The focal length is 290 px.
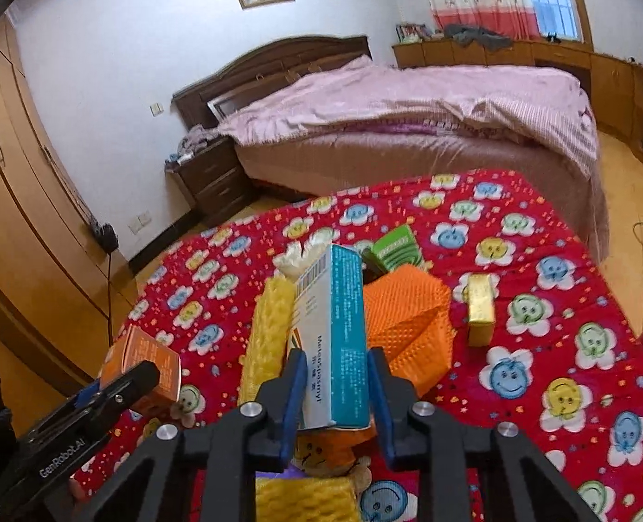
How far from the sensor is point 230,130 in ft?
5.518

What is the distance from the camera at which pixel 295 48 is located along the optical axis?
1.986 metres

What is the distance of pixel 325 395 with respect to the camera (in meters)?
0.100

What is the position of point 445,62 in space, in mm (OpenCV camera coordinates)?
(1317, -2233, 2363)

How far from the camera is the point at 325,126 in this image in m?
1.103

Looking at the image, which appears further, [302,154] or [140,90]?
[140,90]

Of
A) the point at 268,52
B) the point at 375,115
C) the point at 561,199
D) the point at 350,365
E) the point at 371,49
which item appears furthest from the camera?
the point at 371,49

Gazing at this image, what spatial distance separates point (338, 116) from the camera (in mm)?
1078

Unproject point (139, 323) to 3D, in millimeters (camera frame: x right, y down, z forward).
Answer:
(-246, 78, 320)

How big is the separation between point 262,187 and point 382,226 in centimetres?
164.6

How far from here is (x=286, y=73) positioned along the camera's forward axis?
6.600ft

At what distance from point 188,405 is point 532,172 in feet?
2.680

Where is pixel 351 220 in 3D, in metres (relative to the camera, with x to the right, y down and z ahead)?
(0.035, -0.046, 0.324)

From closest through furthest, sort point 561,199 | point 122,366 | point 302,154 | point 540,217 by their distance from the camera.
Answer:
point 122,366
point 540,217
point 561,199
point 302,154

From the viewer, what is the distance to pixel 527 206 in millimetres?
246

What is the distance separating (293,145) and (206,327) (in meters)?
1.160

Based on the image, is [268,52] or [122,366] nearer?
[122,366]

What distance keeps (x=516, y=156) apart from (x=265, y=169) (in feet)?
4.361

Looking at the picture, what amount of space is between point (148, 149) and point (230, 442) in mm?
2161

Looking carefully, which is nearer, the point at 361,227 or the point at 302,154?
the point at 361,227

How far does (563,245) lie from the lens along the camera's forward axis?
0.189m

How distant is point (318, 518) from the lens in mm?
87

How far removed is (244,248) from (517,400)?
33.4 centimetres
